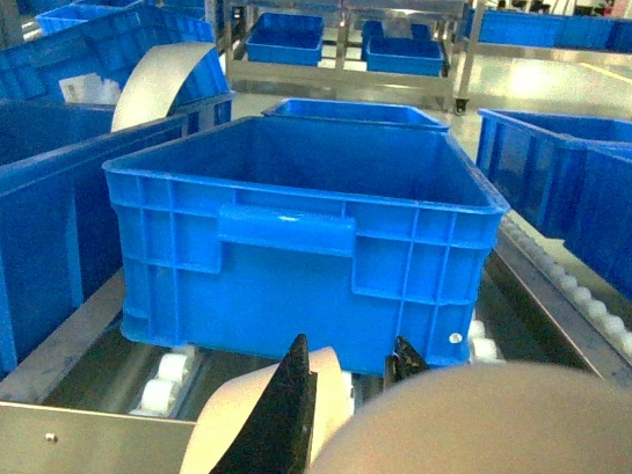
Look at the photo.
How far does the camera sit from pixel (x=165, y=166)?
Its depth is about 18.1 inches.
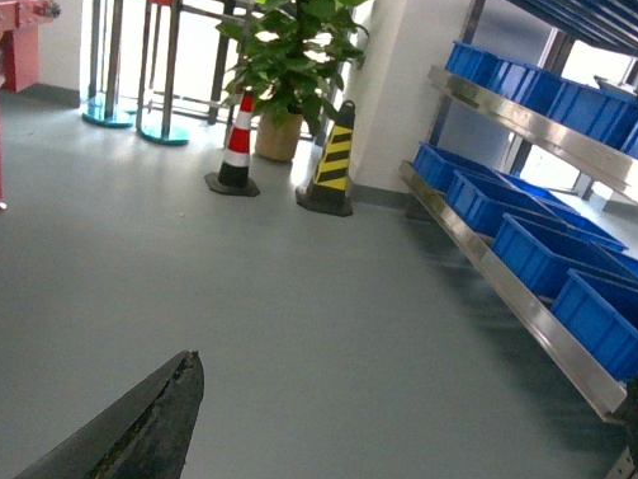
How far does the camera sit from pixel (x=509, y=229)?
Its depth is about 78.7 inches.
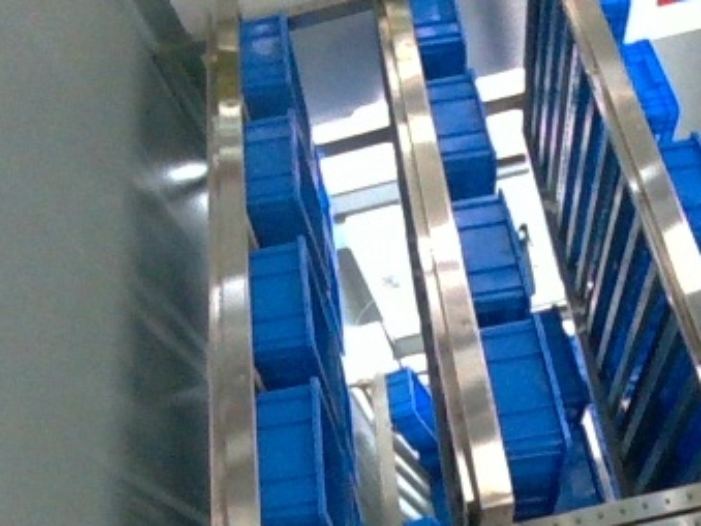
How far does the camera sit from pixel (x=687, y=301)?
Its depth is about 70.7 inches.
